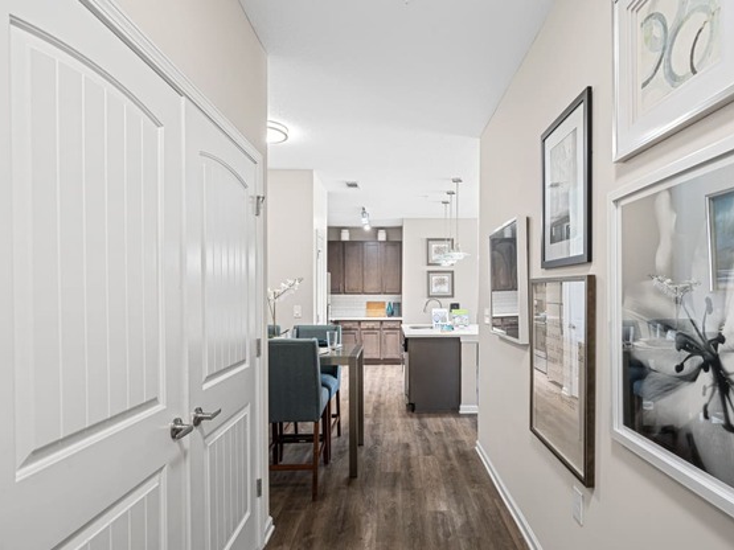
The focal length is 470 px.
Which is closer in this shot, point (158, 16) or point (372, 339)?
point (158, 16)

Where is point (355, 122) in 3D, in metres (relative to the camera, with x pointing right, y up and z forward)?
(-0.09, 1.14, 3.48)

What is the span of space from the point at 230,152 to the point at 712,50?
5.16 feet

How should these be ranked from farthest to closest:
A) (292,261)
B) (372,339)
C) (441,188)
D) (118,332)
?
(372,339) > (441,188) > (292,261) > (118,332)

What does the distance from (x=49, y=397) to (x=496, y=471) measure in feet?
9.78

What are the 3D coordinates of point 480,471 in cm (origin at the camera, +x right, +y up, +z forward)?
(83, -145, 347)

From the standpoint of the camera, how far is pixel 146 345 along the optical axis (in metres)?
1.23

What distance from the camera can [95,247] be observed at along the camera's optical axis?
1017 millimetres

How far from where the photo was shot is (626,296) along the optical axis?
1.40 m

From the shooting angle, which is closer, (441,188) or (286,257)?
(286,257)

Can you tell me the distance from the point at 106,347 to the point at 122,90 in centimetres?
62

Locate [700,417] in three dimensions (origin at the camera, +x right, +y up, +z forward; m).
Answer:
(0.74, -0.32, 1.07)

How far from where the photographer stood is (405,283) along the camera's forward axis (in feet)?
27.1

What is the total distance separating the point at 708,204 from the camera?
3.40 feet

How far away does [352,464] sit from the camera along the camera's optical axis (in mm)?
3281

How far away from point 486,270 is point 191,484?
2787 mm

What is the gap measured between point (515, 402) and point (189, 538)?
1915 millimetres

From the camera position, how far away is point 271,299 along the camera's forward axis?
13.5 feet

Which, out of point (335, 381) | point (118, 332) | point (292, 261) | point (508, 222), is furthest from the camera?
point (292, 261)

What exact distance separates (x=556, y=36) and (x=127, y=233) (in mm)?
1935

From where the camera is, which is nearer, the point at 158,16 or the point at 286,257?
the point at 158,16

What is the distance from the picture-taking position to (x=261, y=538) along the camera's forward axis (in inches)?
92.5

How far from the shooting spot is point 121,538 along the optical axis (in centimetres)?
112
